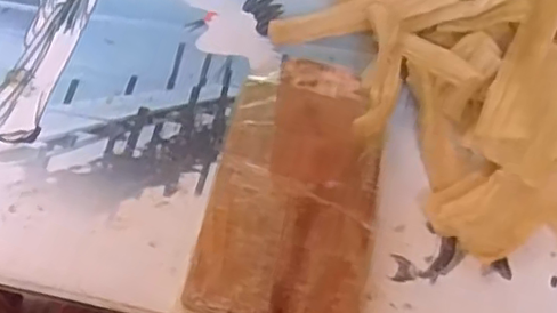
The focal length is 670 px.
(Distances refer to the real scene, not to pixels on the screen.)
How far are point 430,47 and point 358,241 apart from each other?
132mm

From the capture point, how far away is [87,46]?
419 millimetres

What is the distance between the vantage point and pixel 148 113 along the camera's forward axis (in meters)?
0.40

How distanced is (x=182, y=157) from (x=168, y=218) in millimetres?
38

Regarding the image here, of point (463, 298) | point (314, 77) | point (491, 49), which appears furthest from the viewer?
point (491, 49)

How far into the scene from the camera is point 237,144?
0.37 meters

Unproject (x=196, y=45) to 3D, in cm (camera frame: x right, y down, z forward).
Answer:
(-5.3, -7.2, 42.7)

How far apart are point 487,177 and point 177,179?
0.562ft

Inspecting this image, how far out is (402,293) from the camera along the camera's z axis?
359 millimetres

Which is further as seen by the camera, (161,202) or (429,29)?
(429,29)

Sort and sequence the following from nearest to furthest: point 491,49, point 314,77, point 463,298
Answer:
point 314,77 < point 463,298 < point 491,49

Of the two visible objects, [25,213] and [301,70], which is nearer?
[301,70]

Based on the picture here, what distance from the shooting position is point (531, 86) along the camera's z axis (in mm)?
385

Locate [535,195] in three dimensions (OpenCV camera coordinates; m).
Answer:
(0.138, 0.021, 0.379)

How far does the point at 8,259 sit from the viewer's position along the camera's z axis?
0.35 metres

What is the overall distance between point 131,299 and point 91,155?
9.1 centimetres

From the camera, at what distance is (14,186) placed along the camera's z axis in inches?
14.52

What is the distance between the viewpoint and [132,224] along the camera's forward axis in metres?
0.36

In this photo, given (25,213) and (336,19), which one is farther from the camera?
(336,19)

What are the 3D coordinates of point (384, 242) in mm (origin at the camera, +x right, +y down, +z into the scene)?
(57, 47, 372)

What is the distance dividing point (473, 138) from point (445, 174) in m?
0.03

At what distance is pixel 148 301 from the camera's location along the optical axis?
343mm
